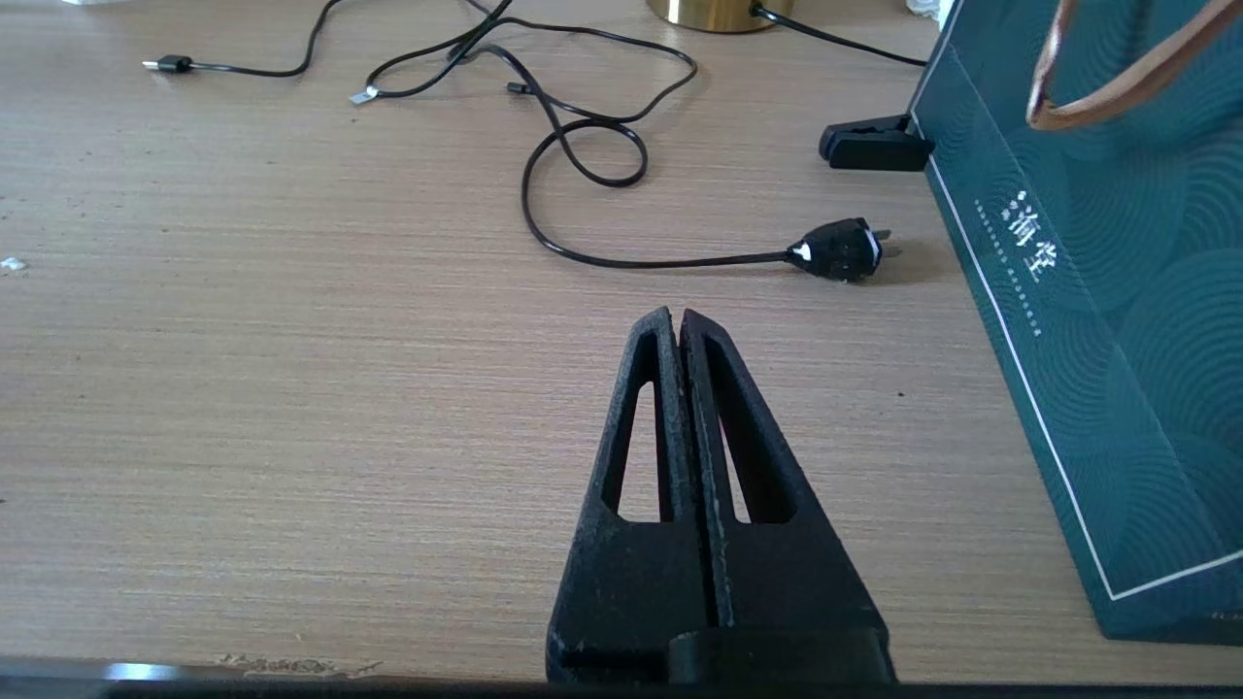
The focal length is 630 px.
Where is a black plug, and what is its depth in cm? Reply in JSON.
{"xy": [839, 250], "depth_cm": 34.4}
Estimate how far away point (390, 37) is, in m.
0.49
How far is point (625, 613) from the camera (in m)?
0.07
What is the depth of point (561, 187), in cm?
39.0
